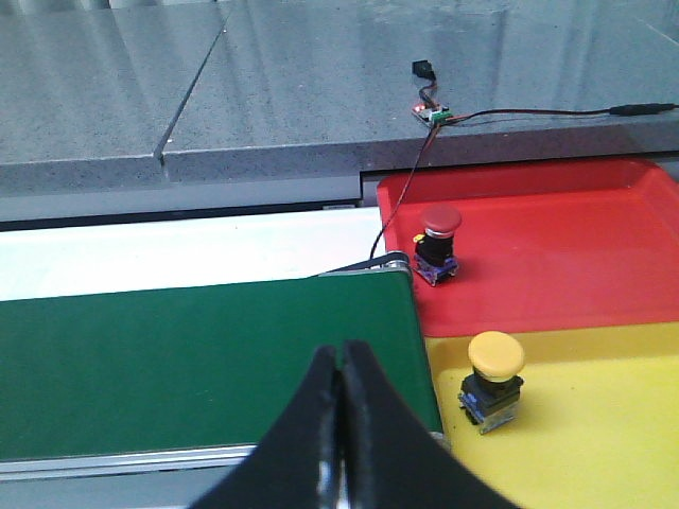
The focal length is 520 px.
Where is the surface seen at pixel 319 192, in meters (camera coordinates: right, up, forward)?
(-0.028, 0.062, 0.635)

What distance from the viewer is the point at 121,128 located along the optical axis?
0.627 m

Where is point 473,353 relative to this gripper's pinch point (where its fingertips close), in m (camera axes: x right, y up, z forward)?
(0.090, -0.045, 0.245)

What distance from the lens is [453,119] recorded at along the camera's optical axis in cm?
58.4

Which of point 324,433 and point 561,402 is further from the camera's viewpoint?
point 561,402

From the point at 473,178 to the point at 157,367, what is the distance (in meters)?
0.404

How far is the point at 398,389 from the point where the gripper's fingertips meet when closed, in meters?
0.249

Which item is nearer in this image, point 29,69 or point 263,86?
point 263,86

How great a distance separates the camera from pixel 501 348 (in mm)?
362

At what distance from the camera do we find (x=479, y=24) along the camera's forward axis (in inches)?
33.40

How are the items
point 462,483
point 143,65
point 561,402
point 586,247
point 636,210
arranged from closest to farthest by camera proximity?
1. point 462,483
2. point 561,402
3. point 586,247
4. point 636,210
5. point 143,65

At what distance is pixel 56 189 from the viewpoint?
596mm

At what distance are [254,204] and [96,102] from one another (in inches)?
10.41

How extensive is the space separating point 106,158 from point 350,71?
1.134ft

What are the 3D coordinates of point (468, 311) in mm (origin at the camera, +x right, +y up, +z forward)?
(118, -64, 490)

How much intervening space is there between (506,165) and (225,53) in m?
0.477

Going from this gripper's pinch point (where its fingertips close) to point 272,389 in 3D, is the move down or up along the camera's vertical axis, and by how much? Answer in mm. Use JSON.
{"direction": "down", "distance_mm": 71}

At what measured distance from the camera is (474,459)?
38.0 centimetres

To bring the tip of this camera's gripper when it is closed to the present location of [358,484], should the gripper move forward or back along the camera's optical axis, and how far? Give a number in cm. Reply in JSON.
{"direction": "back", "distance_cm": 4.0}

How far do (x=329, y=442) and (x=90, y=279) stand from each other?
1.844 ft

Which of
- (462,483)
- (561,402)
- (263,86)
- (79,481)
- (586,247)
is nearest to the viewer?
(462,483)

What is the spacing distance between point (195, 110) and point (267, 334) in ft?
1.209

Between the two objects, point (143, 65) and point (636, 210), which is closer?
point (636, 210)

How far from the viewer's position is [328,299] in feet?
1.396

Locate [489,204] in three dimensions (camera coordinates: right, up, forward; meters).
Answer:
(0.175, 0.047, 0.620)

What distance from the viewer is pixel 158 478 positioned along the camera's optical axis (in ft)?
1.149

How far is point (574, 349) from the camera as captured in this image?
43.2 cm
